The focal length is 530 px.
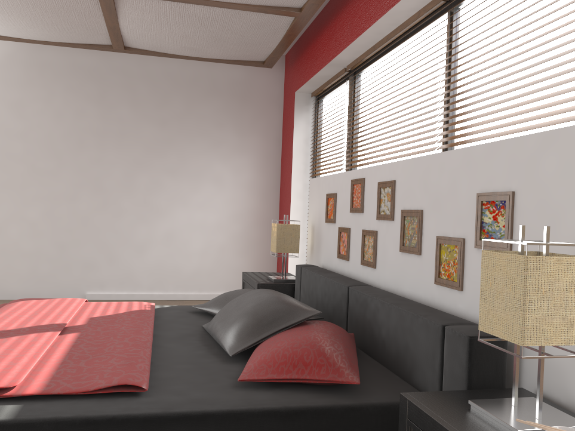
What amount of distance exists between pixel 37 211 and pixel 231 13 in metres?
2.73

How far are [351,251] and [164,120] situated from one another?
2.94m

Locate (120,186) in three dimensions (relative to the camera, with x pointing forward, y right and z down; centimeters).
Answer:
(524, -165, -29)

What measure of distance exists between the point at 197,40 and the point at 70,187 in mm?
1949

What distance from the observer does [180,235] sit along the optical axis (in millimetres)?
5379

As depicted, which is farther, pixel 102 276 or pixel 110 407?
pixel 102 276

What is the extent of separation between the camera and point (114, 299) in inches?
205

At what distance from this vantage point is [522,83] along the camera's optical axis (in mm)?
2242

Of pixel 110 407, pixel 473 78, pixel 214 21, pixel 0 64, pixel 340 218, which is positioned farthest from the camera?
pixel 0 64

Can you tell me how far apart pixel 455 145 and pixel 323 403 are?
1.48m

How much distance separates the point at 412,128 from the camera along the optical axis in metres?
3.10

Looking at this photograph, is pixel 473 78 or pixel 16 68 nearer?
pixel 473 78

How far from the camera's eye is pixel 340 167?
4.47 metres

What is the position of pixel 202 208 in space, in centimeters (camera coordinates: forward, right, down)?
(543, -87, -8)

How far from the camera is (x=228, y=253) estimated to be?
5.49m

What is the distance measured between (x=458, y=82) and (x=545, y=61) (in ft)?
2.40

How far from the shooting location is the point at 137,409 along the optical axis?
1591 mm

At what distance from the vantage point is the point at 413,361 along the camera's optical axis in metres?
1.97

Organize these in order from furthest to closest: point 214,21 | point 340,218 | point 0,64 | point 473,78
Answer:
1. point 0,64
2. point 214,21
3. point 340,218
4. point 473,78

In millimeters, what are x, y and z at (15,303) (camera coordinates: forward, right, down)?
(2927, -1507, 488)

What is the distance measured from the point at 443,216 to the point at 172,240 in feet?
12.1

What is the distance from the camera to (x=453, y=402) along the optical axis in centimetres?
144

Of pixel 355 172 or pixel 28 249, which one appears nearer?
pixel 355 172
